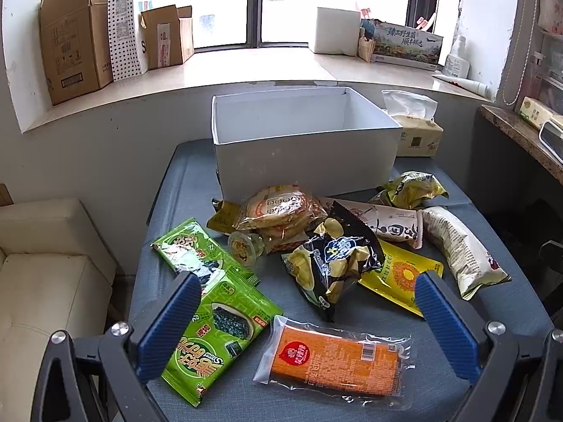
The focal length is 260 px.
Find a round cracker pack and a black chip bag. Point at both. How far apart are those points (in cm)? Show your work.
Round cracker pack: pixel (279, 207), depth: about 31.5 cm
Black chip bag: pixel (336, 260), depth: about 27.6 cm
Gap in the image plane: about 8.7 cm
Depth gap = 31.5 - 27.6 = 3.9 cm
Distance = sqrt(gap in the image plane^2 + depth gap^2) = sqrt(8.7^2 + 3.9^2) = 9.5 cm
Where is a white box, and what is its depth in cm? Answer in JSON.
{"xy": [306, 155], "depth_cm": 36.0}
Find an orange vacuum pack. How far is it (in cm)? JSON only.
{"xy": [336, 361], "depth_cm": 21.6}
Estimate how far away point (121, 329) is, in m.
0.061
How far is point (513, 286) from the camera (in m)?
0.295
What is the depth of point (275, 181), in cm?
37.2
